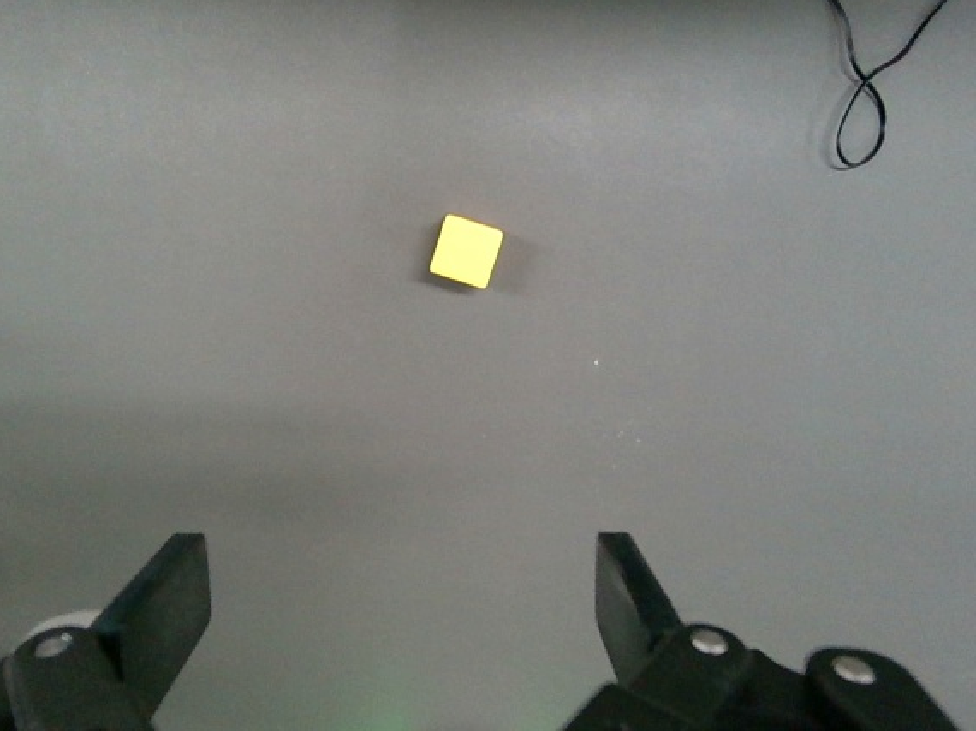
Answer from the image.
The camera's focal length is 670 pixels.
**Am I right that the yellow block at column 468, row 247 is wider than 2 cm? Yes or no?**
yes

